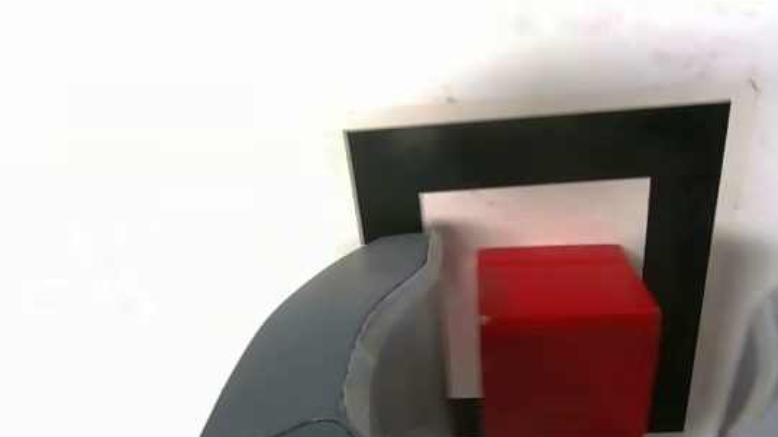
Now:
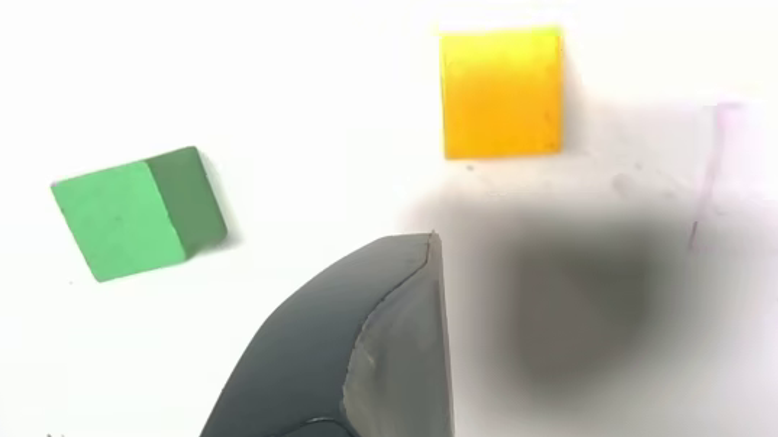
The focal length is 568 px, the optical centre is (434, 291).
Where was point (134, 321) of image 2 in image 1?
out of view
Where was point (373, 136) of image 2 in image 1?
out of view
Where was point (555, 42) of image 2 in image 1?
out of view
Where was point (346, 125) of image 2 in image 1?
out of view
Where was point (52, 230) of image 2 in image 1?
out of view
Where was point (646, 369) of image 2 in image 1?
out of view
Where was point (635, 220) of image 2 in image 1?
out of view
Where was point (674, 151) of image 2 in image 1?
out of view
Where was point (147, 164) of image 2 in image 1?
out of view
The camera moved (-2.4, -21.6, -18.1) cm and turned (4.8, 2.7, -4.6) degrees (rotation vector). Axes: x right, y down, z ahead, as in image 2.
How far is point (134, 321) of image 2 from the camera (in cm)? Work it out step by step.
Same point in image 1: out of view, so can't triangulate
Estimated depth ≈ 26.7 cm
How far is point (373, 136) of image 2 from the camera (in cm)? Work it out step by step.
Same point in image 1: out of view, so can't triangulate
Estimated depth ≈ 23.0 cm
